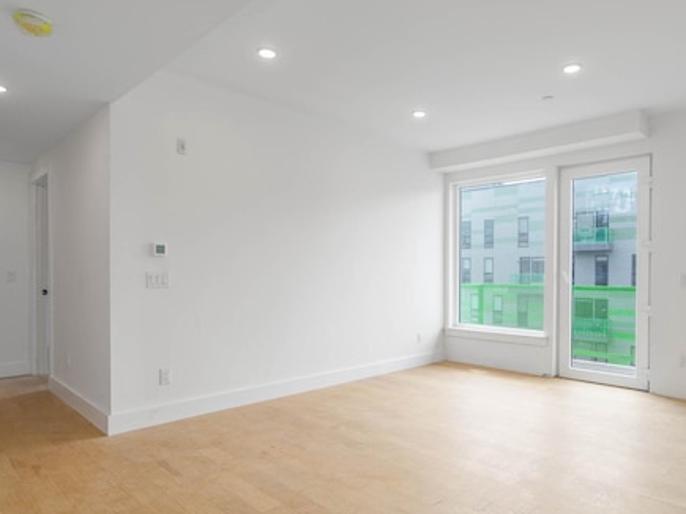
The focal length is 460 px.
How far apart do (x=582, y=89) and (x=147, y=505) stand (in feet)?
14.4

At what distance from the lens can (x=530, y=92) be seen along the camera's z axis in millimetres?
4004

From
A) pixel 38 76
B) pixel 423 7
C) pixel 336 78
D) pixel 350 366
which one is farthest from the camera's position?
pixel 350 366

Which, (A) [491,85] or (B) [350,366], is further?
(B) [350,366]

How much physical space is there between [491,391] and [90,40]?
4.31m

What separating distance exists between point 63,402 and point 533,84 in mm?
5116

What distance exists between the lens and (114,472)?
9.69 ft

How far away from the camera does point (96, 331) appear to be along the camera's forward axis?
12.8 feet

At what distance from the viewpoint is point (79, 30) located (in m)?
2.68

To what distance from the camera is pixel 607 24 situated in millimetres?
2875

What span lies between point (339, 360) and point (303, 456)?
1.99 metres

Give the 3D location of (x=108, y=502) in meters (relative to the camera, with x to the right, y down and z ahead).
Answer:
(-1.26, 1.33, 2.58)

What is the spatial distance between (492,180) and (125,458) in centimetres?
497

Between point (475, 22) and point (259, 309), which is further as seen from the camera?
point (259, 309)

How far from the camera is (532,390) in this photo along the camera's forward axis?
4630 mm

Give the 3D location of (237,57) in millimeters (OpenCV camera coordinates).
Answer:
(-756, -1456, 3561)

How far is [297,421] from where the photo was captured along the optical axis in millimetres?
3825

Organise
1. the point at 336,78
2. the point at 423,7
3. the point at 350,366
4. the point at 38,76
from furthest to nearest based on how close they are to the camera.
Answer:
1. the point at 350,366
2. the point at 336,78
3. the point at 38,76
4. the point at 423,7

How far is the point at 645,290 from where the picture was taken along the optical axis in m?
4.56

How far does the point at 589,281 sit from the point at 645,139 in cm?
160

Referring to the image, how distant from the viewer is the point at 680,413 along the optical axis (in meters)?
3.79

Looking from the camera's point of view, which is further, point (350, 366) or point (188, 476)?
point (350, 366)

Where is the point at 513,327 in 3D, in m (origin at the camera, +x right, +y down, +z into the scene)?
(2.19, 0.90, 5.74)
